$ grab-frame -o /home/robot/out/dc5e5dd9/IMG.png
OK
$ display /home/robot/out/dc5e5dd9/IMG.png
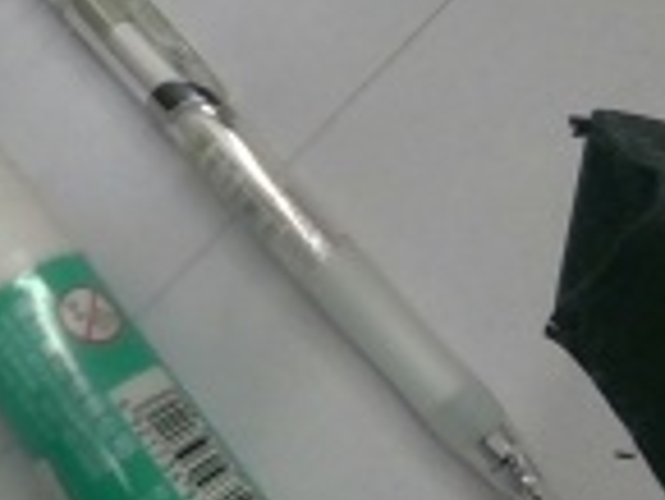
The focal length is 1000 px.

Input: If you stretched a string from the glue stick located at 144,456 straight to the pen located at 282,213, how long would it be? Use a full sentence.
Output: The pen located at 282,213 lies at a distance from the glue stick located at 144,456 of about 57mm.
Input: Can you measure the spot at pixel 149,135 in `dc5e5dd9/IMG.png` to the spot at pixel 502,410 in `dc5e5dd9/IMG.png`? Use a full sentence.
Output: A string stretched from the spot at pixel 149,135 in `dc5e5dd9/IMG.png` to the spot at pixel 502,410 in `dc5e5dd9/IMG.png` would measure 79mm.
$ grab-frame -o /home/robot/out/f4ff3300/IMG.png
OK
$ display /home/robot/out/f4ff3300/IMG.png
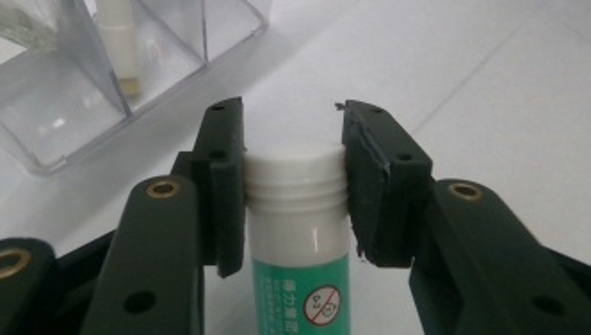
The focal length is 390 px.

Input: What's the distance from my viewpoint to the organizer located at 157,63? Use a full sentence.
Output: The distance from the camera to the organizer located at 157,63 is 165mm.
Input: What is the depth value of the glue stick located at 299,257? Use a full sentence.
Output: The glue stick located at 299,257 appears at a camera distance of 98mm.
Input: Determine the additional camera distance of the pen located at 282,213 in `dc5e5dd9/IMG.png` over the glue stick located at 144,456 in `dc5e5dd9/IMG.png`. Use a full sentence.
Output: Along the depth axis, the pen located at 282,213 in `dc5e5dd9/IMG.png` lies beyond the glue stick located at 144,456 in `dc5e5dd9/IMG.png` by 41mm.
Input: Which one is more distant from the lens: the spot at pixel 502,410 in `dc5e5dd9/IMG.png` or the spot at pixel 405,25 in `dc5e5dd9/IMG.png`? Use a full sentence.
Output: Out of the spot at pixel 502,410 in `dc5e5dd9/IMG.png` and the spot at pixel 405,25 in `dc5e5dd9/IMG.png`, the one further from the camera is the spot at pixel 405,25 in `dc5e5dd9/IMG.png`.
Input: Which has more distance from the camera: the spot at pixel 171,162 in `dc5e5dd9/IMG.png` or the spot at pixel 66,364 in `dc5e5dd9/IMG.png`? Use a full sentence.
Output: Comparing the spot at pixel 171,162 in `dc5e5dd9/IMG.png` and the spot at pixel 66,364 in `dc5e5dd9/IMG.png`, the more distant object is the spot at pixel 171,162 in `dc5e5dd9/IMG.png`.
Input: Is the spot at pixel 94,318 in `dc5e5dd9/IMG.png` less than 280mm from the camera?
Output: yes
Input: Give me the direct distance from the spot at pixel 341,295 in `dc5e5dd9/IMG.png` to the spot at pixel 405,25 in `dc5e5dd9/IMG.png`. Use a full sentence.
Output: Measured point to point, the spot at pixel 341,295 in `dc5e5dd9/IMG.png` and the spot at pixel 405,25 in `dc5e5dd9/IMG.png` are 62mm apart.
